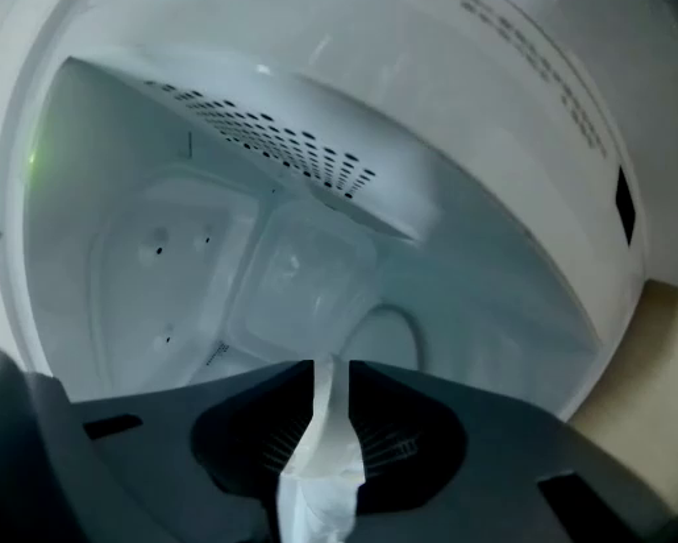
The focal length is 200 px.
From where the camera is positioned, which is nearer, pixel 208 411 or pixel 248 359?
pixel 208 411

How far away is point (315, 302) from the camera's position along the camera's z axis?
0.31 meters

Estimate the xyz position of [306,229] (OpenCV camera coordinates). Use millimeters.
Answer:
(-46, -58, 273)

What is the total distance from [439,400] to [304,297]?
0.26 metres

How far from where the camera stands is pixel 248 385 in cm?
7.0

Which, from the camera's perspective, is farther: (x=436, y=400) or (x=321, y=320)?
(x=321, y=320)

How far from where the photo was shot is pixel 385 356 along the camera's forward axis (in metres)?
0.17

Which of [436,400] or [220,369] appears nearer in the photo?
[436,400]

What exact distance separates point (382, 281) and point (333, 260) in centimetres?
8.4

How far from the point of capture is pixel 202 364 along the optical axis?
0.826ft

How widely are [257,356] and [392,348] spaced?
0.25m

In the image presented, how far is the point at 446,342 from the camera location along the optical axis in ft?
0.39

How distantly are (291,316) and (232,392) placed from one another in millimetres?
248

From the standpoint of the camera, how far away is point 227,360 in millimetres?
302

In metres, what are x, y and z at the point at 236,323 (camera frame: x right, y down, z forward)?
(-0.163, 0.085, 0.294)

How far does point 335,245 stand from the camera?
0.939 feet

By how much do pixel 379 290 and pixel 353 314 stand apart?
0.213ft

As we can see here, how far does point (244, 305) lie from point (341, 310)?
0.15 metres

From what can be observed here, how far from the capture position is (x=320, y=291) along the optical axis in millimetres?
304

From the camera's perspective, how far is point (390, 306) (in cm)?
20.2

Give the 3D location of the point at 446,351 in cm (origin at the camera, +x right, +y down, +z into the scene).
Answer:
(6.8, 5.0, 11.5)
